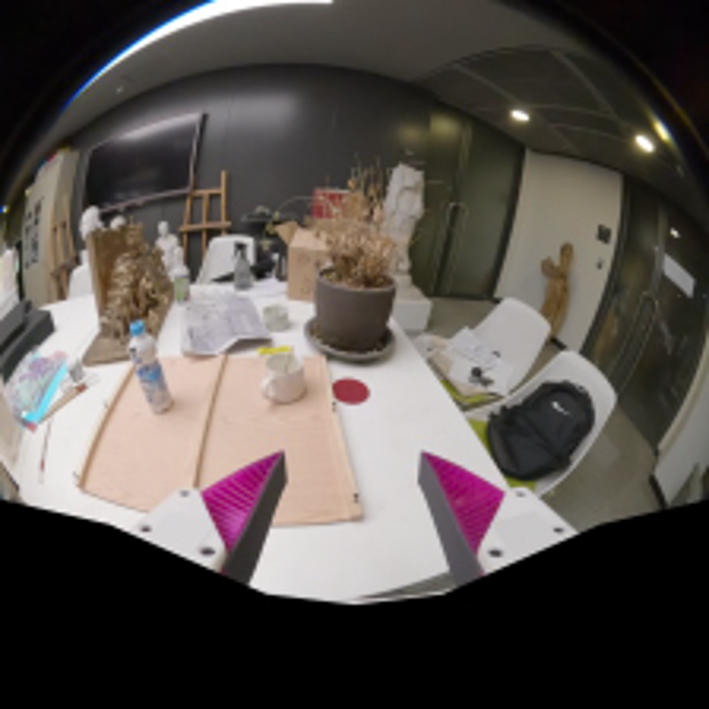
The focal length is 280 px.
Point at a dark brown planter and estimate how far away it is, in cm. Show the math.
Position in the image: (356, 311)
Edge pixels: (315, 307), (387, 320)
Span in pixels = sqrt((387 - 315)**2 + (320 - 307)**2) = 73 px
Physical span ~ 19.4 cm
Distance from the camera = focal length * physical span / span in pixels = 280 * 19.4 / 73 = 74.4 cm
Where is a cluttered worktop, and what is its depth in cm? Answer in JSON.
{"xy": [381, 444], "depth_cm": 52.9}
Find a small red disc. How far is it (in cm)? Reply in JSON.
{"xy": [349, 390], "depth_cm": 65.5}
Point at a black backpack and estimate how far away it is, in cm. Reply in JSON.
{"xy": [539, 432], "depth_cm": 78.9}
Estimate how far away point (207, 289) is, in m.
1.055
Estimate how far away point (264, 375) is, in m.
0.656
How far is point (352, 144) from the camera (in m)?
2.149
